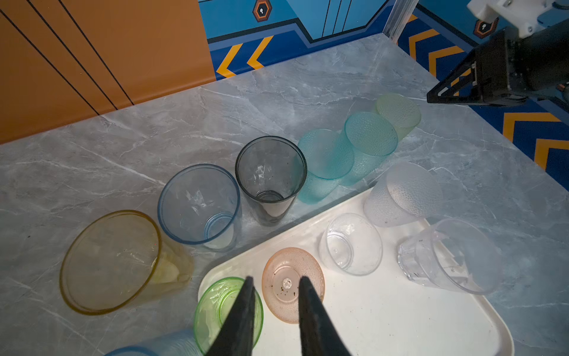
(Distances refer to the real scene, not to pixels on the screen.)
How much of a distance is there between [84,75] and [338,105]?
53.0 cm

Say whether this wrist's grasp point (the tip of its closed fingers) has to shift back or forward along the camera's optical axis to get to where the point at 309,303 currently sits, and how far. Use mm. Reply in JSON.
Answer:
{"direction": "back", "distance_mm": 19}

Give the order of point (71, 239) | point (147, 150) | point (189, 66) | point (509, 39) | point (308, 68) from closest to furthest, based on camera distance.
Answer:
point (509, 39) < point (71, 239) < point (147, 150) < point (189, 66) < point (308, 68)

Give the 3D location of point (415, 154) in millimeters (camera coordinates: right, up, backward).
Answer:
(296, 40, -426)

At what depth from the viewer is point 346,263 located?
313 millimetres

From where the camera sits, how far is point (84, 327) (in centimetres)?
26.8

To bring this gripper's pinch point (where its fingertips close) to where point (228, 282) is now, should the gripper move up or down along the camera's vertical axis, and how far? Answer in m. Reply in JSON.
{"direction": "down", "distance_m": 0.068}

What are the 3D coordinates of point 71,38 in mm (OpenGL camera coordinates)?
(-352, 216, -339)

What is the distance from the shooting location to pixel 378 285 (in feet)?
1.004

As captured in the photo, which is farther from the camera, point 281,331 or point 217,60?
point 217,60

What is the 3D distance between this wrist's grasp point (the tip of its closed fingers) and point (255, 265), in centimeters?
23.3

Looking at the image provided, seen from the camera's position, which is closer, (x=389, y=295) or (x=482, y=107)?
(x=389, y=295)

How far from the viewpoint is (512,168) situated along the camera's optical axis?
0.421 meters

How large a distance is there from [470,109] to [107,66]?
0.823m

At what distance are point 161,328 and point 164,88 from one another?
0.454 meters

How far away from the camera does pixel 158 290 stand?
0.665ft

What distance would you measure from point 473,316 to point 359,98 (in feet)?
1.413

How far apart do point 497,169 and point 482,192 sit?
76 mm

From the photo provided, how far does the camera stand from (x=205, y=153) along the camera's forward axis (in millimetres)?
399

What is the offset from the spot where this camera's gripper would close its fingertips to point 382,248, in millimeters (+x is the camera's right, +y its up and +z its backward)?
(135, -38, -162)

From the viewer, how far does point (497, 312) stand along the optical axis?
11.84 inches

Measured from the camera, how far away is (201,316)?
0.723ft

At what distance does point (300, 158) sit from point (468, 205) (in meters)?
0.369

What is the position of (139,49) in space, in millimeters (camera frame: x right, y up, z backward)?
(-275, 231, -395)

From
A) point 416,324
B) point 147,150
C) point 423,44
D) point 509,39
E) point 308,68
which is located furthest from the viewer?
point 423,44

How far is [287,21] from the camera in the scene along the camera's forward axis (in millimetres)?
493

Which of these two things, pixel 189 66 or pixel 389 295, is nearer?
pixel 389 295
